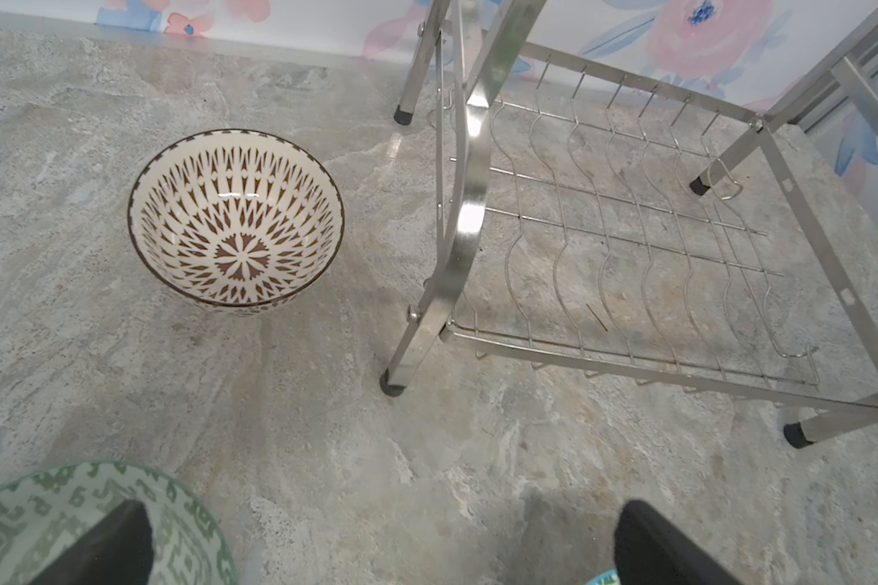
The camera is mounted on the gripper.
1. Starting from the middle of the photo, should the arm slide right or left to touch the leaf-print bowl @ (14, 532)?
Left
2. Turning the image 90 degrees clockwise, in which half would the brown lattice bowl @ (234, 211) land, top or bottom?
Top
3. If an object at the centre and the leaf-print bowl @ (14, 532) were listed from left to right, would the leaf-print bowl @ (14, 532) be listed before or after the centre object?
Before
